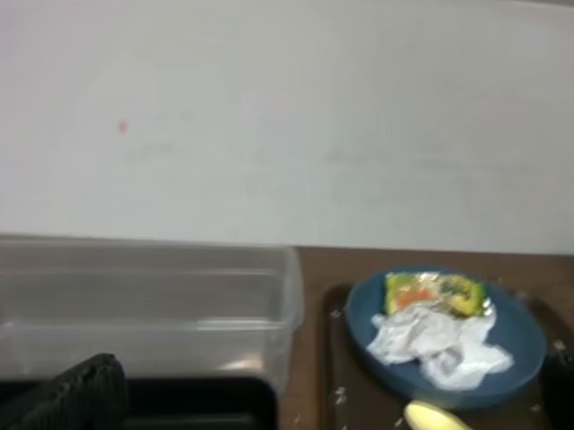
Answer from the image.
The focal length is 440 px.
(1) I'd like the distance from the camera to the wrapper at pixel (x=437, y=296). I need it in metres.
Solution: 0.492
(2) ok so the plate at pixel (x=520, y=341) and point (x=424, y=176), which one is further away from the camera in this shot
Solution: point (x=424, y=176)
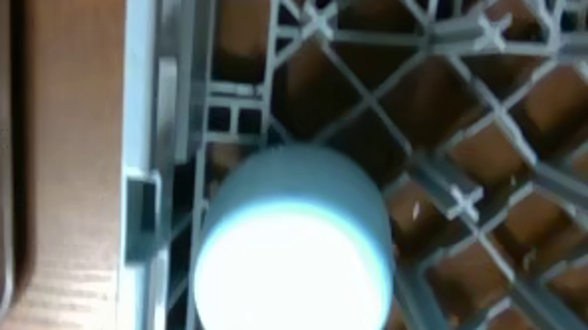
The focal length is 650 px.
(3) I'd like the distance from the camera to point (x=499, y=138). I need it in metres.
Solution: 0.300
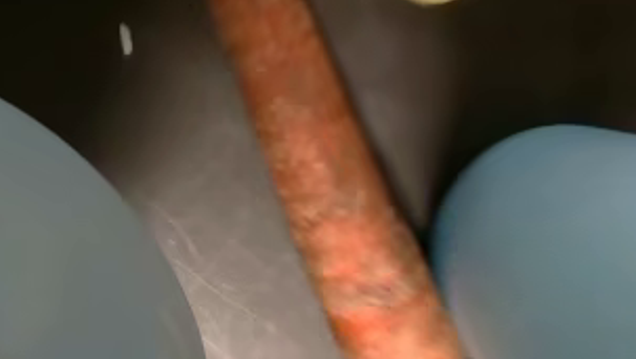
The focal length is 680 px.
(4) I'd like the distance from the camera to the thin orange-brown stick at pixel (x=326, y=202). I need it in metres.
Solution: 0.146
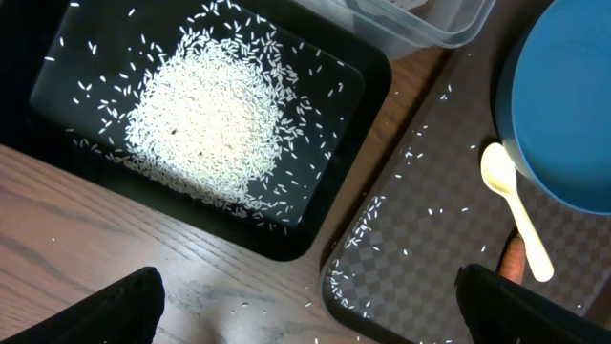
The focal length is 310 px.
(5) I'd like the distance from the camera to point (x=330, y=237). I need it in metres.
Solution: 0.296
